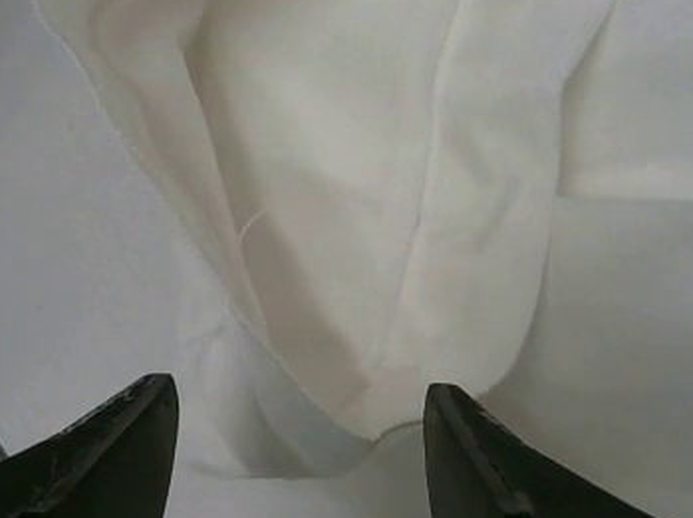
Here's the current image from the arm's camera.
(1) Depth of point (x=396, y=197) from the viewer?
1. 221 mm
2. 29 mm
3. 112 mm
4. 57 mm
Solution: 1. 221 mm
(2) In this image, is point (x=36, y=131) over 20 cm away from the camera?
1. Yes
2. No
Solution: 1. Yes
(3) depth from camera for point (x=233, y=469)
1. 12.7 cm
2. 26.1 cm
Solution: 2. 26.1 cm
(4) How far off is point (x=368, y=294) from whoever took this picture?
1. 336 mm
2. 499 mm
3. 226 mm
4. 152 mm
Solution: 3. 226 mm
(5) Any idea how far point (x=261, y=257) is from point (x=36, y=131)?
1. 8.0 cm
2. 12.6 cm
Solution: 2. 12.6 cm
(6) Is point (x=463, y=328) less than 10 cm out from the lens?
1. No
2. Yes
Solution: 1. No
